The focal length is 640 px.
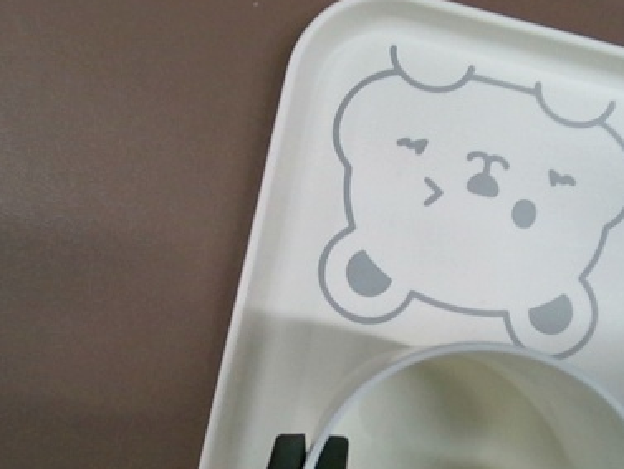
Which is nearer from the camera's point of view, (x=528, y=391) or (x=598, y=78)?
(x=528, y=391)

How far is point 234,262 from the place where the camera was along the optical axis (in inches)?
8.15

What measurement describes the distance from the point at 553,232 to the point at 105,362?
15.0 centimetres

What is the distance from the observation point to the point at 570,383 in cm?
15.8

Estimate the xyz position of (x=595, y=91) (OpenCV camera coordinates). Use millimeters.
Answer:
(95, -48, 212)

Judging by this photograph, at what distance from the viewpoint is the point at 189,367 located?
0.669 feet

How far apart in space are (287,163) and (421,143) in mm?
44

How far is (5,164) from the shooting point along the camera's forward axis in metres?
0.207

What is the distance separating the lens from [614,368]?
0.206 meters

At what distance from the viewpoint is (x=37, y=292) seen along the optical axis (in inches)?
8.03

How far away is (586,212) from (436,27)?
3.11 inches

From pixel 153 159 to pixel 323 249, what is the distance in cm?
6.1

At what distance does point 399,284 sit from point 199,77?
0.305ft

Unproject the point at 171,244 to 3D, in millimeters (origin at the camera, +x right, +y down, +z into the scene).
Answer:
(-44, 3, 207)

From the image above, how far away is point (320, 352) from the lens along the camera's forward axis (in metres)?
0.202

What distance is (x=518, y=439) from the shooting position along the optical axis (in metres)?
0.189

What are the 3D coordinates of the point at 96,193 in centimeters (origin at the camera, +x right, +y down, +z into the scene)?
(-6.8, -1.3, 20.7)

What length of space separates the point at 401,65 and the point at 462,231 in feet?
0.188

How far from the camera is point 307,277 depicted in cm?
20.4

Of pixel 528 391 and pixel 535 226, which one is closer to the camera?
pixel 528 391
